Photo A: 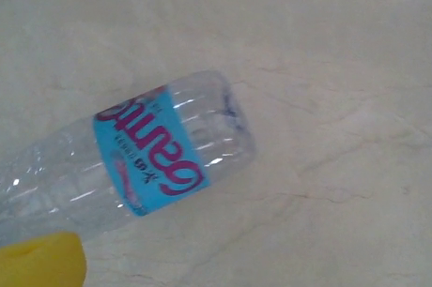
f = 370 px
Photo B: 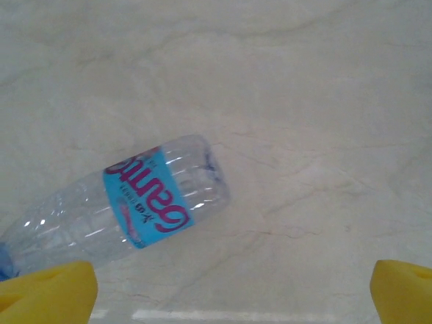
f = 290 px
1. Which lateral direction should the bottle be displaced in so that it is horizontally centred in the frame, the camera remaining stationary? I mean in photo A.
Right
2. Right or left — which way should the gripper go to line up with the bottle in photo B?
Left
